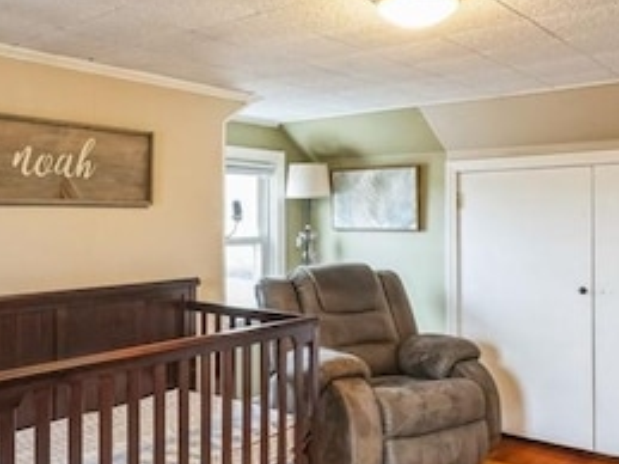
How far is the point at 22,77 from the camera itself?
272 centimetres

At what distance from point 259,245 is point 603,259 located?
86.8 inches

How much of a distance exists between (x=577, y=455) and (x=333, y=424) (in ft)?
5.33

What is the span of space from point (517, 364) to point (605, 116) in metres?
1.52

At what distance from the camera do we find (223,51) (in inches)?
109

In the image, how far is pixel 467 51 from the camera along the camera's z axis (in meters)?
2.83

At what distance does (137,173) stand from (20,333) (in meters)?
0.88

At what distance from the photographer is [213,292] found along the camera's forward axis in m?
3.55

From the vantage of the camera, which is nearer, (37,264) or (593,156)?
(37,264)

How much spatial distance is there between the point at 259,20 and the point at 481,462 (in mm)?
2500

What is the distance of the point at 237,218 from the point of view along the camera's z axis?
15.5ft

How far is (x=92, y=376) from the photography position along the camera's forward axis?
1.97 m

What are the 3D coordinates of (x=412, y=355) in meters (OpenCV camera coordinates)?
(0.55, 0.66, 3.79)

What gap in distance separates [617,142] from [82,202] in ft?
9.29

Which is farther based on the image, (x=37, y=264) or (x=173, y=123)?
(x=173, y=123)

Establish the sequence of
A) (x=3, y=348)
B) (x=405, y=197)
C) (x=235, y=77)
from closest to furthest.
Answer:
(x=3, y=348)
(x=235, y=77)
(x=405, y=197)

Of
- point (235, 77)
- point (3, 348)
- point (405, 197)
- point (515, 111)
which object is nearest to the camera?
point (3, 348)

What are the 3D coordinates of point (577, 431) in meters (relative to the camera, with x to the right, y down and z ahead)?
(1.51, 1.13, 4.03)

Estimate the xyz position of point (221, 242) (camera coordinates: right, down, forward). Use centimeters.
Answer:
(-46, 5, 358)

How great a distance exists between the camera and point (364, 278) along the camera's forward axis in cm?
402

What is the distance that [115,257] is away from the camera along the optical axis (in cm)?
307

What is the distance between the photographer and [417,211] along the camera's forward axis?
4.57 metres

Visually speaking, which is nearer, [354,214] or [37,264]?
[37,264]
